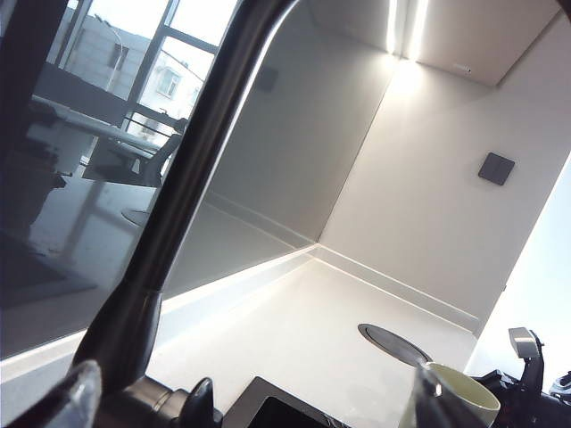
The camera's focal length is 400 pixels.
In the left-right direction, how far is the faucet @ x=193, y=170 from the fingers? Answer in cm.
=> Approximately 4.6 cm to the left.
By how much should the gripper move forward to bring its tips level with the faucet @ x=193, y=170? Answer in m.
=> Close to 0.137 m.
